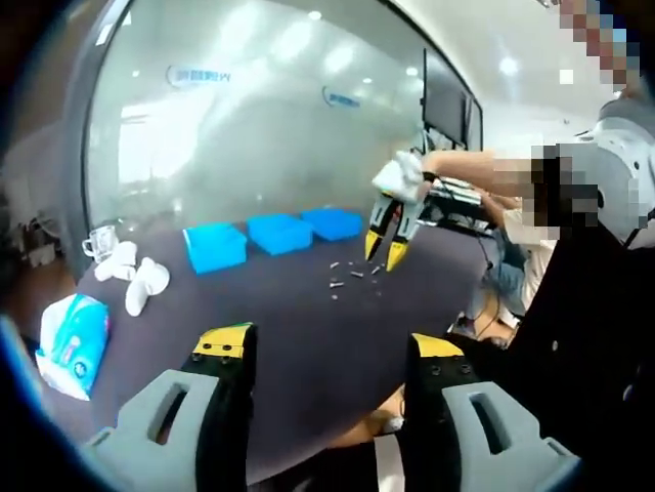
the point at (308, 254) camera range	18.6 inches.
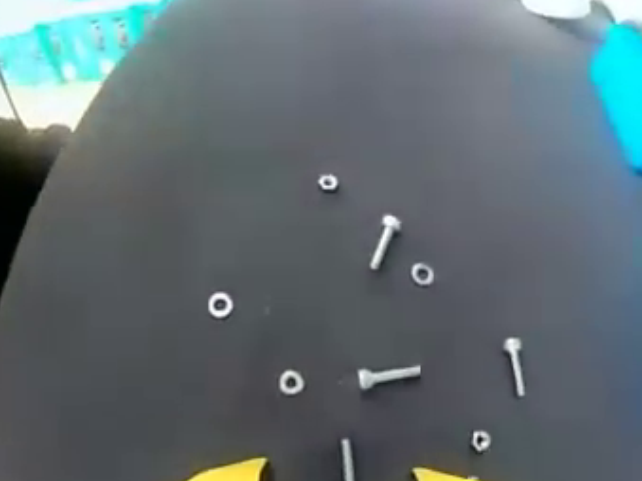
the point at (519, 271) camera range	6.7 inches.
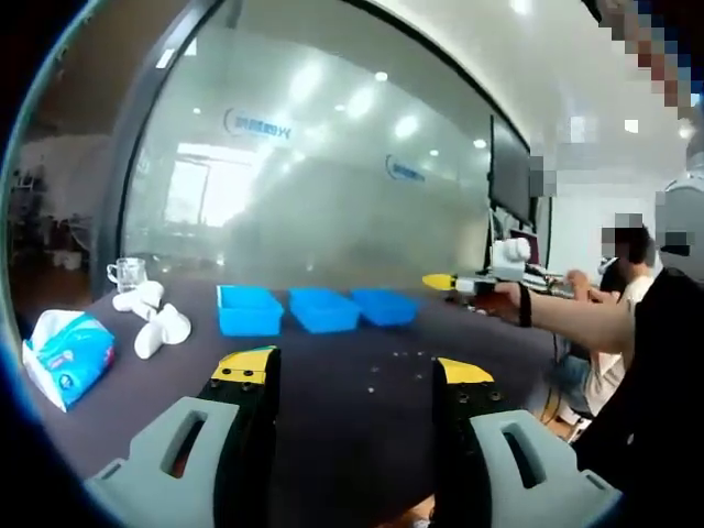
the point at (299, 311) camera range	18.5 inches.
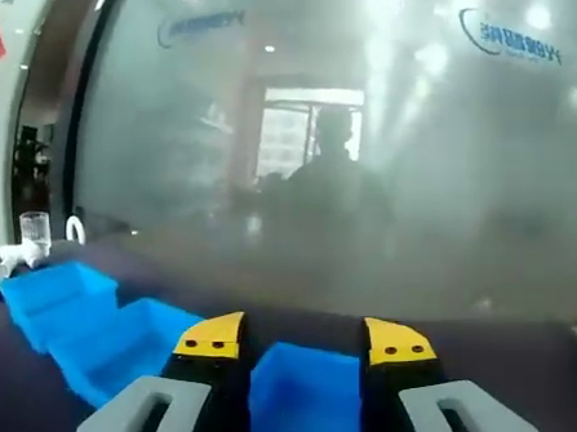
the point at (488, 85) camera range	12.7 inches.
